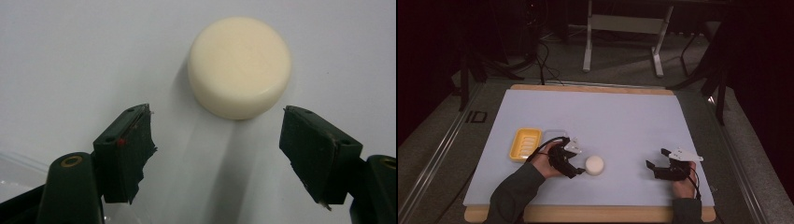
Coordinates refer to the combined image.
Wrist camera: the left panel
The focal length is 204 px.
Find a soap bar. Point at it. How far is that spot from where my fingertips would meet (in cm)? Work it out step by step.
Where the fingertips would meet: pixel (215, 125), depth: about 11.4 cm
Soap bar: pixel (239, 65), depth: about 11.9 cm
Ahead = object depth - fingertip depth = 11.9 - 11.4 = 0.5 cm
Right of the fingertips: about 1.5 cm
Down from the fingertips: about -3.5 cm
Distance = sqrt(ahead^2 + right^2 + down^2) = sqrt(0.5^2 + 1.5^2 + (-3.5)^2) = 3.8 cm
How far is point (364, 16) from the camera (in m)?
0.174
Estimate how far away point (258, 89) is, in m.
0.114
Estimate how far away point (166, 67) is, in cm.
16.1
